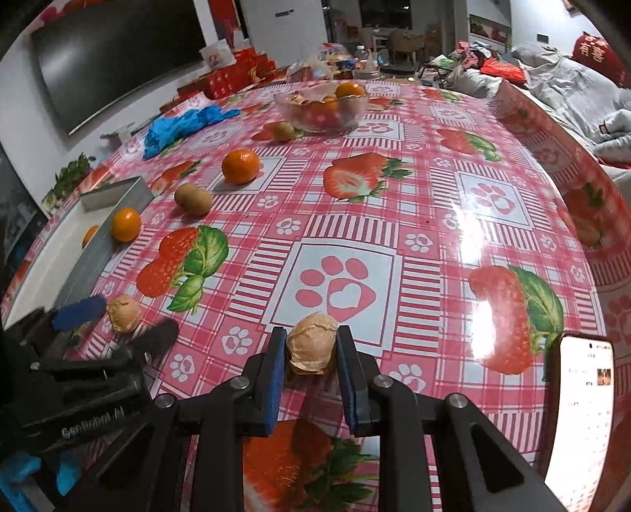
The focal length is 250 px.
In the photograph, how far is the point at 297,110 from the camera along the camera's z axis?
0.264 metres

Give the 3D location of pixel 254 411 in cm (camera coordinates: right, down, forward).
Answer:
(-1.8, 4.7, 6.4)

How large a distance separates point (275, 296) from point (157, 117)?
7.148ft

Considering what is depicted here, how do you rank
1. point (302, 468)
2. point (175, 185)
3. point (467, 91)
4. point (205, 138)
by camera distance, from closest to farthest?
point (302, 468), point (175, 185), point (205, 138), point (467, 91)

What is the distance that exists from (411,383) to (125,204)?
31.4 centimetres

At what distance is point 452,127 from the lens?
11.46 inches

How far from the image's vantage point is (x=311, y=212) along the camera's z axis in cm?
19.7

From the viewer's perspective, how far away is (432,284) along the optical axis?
141mm

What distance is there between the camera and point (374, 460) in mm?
85

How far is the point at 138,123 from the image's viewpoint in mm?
1515

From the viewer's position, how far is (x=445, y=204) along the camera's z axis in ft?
0.611

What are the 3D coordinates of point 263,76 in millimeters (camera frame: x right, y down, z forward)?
(-555, -1984, 2200)

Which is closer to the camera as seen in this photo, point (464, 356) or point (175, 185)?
point (464, 356)

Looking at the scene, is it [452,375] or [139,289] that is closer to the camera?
[452,375]

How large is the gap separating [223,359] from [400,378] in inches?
3.83

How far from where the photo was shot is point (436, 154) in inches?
9.40

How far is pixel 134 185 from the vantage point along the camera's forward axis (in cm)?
23.0

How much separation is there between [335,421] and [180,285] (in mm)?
141

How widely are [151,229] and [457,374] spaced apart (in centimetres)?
28.7

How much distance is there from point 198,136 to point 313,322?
0.422 meters

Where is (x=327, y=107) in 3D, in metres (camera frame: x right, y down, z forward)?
(0.015, -0.173, 0.255)

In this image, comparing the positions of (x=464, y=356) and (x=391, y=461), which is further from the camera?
(x=464, y=356)

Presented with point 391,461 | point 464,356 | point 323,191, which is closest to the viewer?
point 391,461
